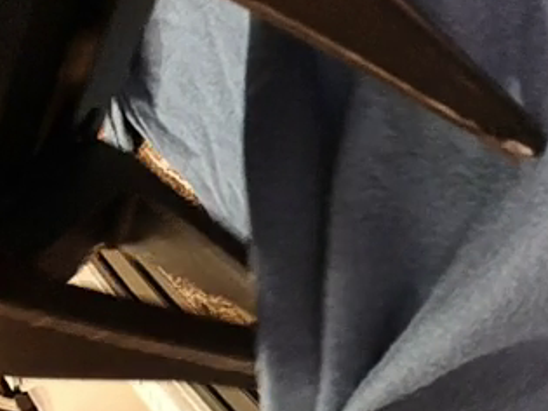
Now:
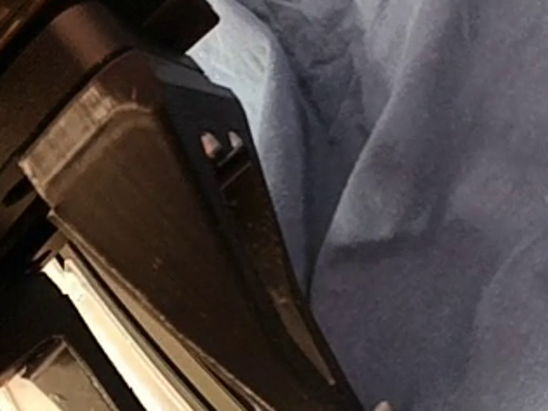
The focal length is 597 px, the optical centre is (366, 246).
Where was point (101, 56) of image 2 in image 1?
moved
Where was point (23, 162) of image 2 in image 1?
moved
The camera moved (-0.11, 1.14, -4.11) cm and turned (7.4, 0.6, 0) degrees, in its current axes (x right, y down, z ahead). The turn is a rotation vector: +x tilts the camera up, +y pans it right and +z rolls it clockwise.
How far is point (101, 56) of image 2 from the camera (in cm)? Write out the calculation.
In image 1: it moved, so can't triangulate
Depth by eye ≈ 6.2 cm
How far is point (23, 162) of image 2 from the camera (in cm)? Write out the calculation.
In image 1: it moved, so can't triangulate
Depth by eye ≈ 6.2 cm
